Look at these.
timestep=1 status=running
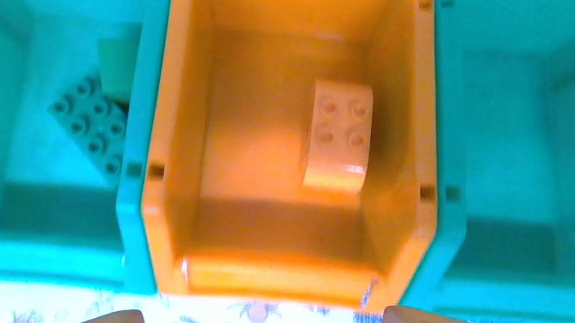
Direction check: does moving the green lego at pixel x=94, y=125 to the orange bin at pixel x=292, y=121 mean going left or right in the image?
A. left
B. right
B
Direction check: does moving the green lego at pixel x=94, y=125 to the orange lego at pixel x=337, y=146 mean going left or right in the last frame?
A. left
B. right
B
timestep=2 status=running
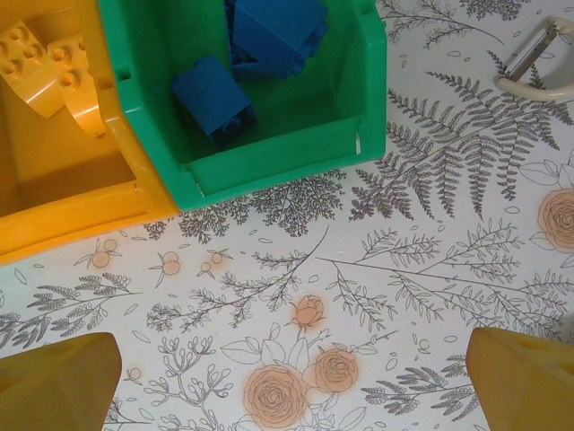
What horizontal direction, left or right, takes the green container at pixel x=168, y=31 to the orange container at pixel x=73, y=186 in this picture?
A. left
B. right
A
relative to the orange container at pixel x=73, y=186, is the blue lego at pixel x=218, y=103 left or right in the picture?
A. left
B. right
B
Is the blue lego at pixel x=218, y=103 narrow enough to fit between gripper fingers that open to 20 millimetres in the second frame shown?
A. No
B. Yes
A
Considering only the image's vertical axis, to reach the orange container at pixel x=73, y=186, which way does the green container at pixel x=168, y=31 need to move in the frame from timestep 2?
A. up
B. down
B
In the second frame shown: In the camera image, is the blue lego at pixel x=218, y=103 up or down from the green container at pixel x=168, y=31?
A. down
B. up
A
